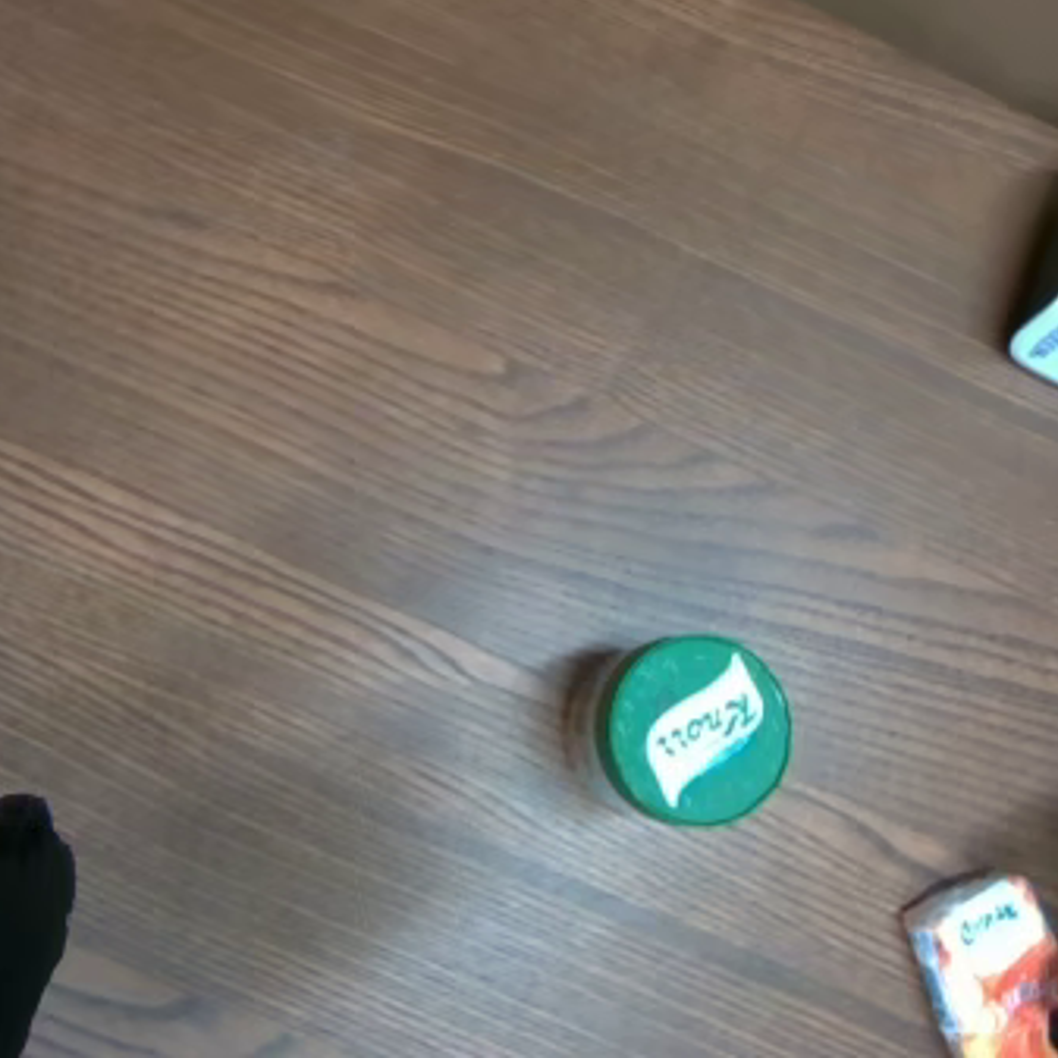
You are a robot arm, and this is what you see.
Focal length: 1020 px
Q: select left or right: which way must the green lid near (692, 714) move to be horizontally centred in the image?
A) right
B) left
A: B) left
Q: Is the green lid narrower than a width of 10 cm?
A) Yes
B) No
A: A) Yes
